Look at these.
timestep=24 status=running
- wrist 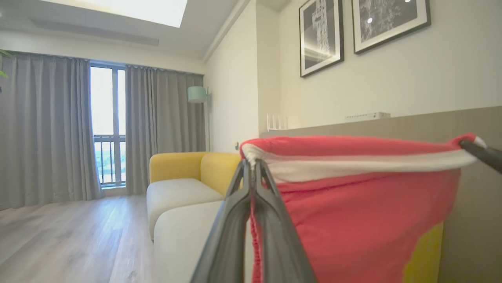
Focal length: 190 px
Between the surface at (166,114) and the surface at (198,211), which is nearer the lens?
surface at (198,211)
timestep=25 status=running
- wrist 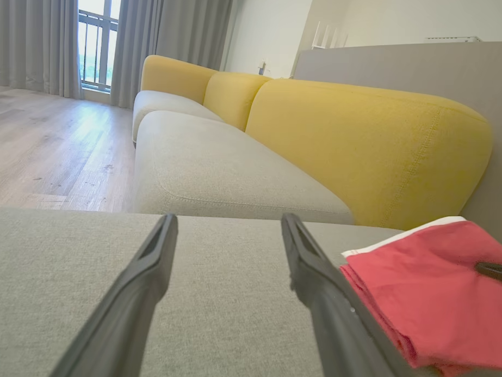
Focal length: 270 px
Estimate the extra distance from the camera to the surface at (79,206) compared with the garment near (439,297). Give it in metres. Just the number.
0.71
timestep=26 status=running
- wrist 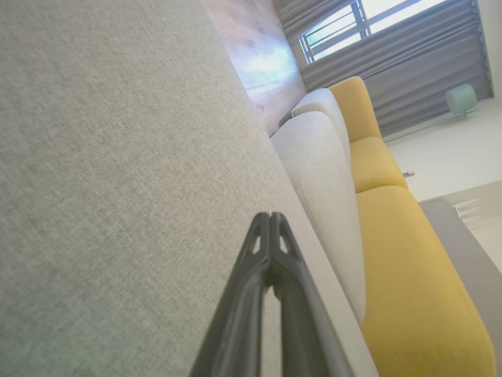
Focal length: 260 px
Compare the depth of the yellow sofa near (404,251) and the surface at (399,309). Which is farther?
yellow sofa near (404,251)
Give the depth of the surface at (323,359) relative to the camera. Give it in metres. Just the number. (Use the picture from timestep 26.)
0.05
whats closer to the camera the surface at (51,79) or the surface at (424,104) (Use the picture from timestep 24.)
surface at (424,104)
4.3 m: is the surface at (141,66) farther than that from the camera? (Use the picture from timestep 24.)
No.
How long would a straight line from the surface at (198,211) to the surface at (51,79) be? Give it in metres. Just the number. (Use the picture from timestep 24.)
3.01
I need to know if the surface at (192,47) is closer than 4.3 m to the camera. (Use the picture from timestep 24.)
Yes.
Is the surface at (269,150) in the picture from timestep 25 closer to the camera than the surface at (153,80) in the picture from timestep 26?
No.
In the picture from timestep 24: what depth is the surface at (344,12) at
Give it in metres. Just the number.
1.31
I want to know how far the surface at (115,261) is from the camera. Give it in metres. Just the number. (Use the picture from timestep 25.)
0.25
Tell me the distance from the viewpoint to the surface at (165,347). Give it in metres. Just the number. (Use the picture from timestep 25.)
0.18
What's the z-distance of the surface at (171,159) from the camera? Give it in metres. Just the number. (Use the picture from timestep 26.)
0.18
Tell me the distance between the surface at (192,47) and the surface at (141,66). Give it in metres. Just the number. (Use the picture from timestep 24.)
0.86
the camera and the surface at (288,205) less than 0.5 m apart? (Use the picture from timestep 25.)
No.
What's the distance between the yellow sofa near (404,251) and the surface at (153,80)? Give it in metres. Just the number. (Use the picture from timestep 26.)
1.15
